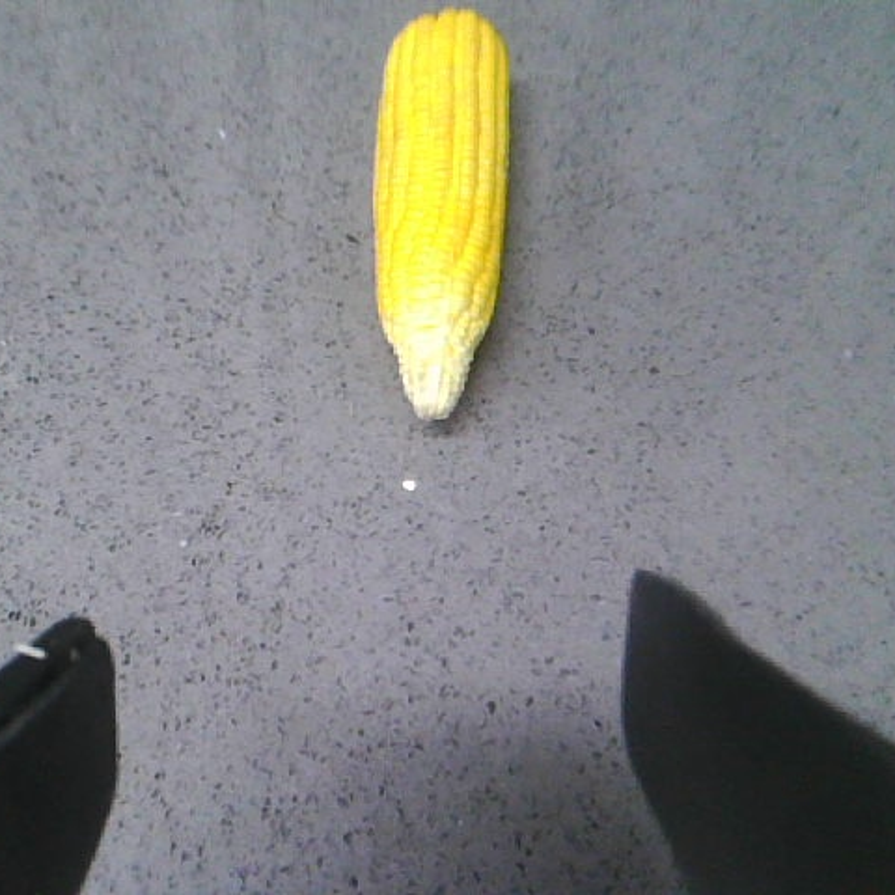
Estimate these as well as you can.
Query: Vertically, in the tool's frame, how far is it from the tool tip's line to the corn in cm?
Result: up by 3.5cm
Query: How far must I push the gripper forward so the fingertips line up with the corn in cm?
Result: around 22.9cm
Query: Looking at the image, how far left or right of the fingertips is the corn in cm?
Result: right by 2.4cm
